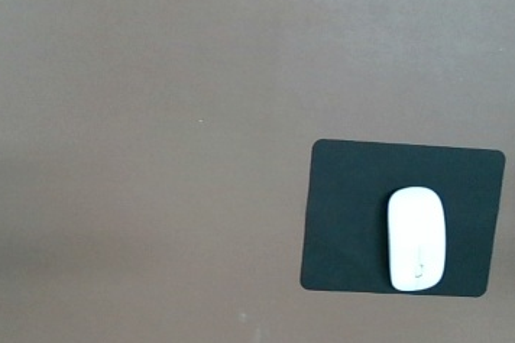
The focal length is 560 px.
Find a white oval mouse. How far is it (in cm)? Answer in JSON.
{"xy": [417, 210], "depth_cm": 58.3}
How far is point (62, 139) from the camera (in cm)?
56.3
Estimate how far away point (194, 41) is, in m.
0.55
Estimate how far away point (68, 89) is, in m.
0.56
